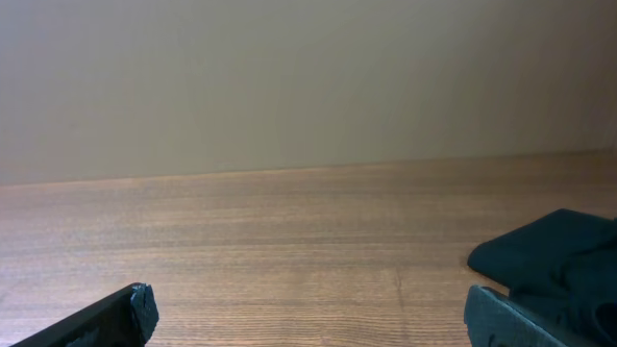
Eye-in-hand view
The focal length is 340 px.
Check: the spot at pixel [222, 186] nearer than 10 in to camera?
no
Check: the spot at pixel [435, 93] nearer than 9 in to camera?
no
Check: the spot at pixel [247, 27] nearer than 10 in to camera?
no
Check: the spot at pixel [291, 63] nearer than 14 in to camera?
no
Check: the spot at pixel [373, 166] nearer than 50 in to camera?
yes
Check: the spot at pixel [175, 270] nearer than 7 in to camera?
no
